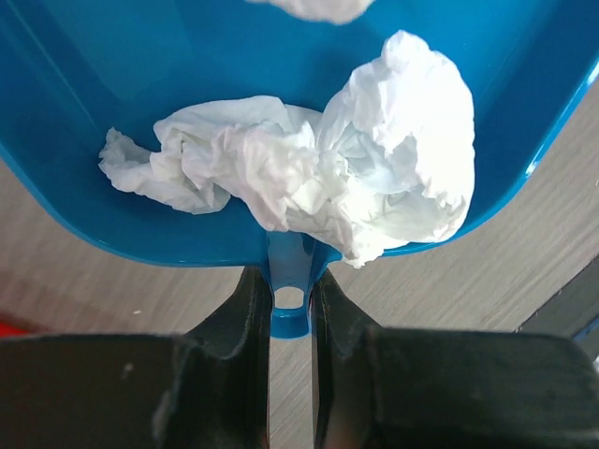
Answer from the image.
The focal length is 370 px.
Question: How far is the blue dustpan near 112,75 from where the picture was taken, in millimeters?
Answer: 91 mm.

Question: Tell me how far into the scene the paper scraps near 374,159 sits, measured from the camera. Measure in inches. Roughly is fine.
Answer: 3 in.

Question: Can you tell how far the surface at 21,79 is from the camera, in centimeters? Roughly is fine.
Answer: 8 cm.

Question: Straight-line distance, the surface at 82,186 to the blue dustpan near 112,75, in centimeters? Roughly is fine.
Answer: 3 cm.

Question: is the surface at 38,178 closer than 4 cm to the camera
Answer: No.

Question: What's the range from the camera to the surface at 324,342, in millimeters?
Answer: 75 mm.

